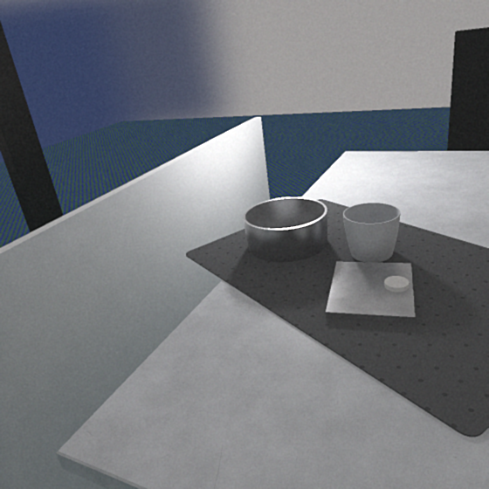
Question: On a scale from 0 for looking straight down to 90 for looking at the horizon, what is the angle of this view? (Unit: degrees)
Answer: 65 degrees.

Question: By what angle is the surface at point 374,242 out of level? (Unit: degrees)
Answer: 82 degrees.

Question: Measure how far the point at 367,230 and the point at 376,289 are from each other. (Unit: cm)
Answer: 10.3 cm.

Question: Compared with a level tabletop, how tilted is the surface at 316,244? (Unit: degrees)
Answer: 86 degrees.

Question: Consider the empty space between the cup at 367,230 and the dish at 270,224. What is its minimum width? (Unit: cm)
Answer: 3.5 cm.

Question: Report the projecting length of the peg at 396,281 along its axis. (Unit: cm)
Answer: 0.7 cm.

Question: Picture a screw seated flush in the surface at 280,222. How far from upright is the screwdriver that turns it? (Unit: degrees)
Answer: 86 degrees.

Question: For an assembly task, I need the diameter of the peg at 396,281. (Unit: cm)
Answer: 3.3 cm.

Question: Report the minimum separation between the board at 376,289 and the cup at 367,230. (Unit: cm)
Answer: 1.4 cm.

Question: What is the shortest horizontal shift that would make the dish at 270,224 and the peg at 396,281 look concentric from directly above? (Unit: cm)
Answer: 24.2 cm.

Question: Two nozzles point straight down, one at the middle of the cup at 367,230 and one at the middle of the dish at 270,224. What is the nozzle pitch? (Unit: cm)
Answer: 15.4 cm.

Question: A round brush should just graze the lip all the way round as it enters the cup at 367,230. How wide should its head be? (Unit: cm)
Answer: 8.6 cm.

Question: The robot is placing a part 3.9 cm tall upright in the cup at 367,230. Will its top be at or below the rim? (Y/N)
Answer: Y.

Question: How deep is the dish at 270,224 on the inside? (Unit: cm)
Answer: 5.9 cm.

